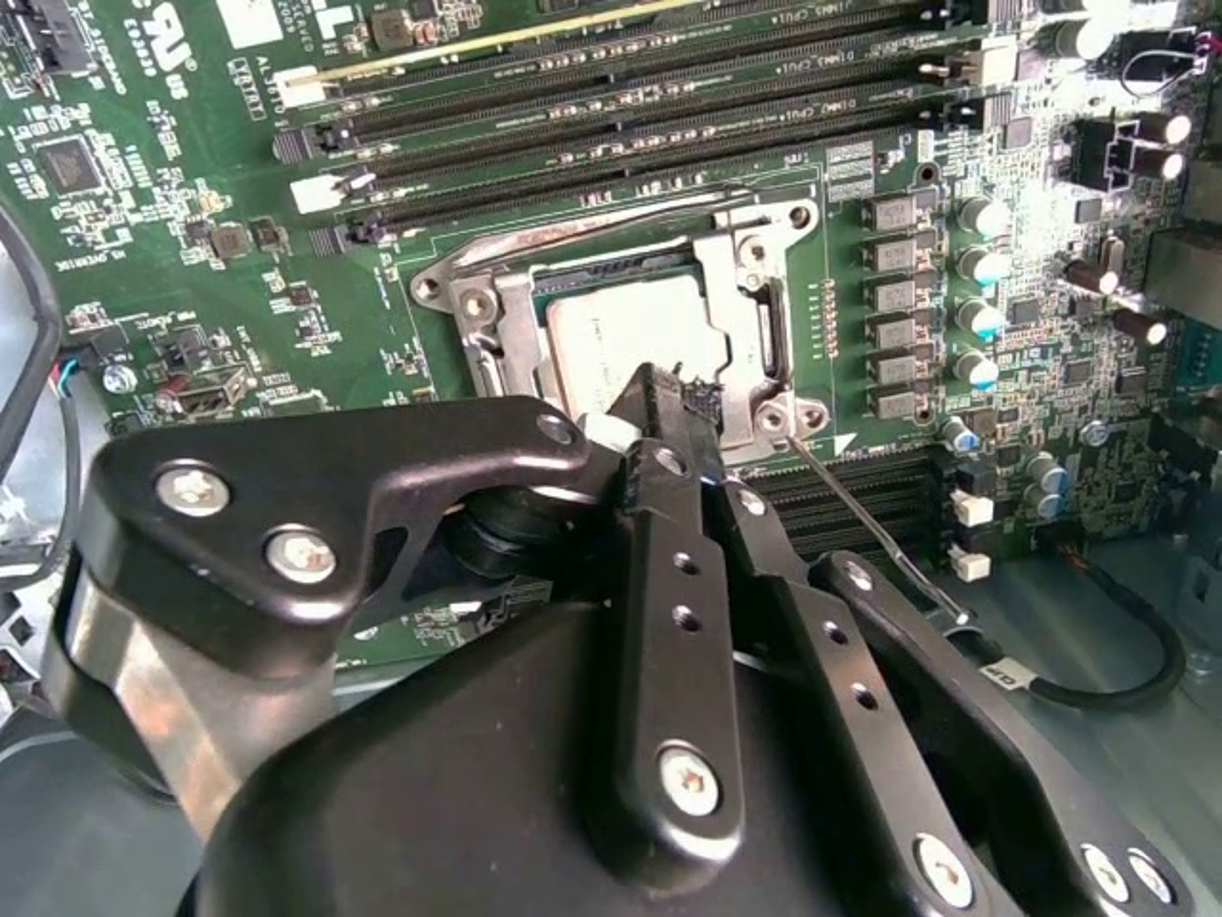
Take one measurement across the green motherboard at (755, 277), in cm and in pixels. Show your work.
Real size: about 27.8 cm
Endpoints: (56, 277), (1140, 277)
Size in pixels = 1140 - 56 = 1084 px
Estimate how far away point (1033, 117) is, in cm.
17.8
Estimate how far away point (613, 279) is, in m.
0.188
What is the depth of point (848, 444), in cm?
21.7
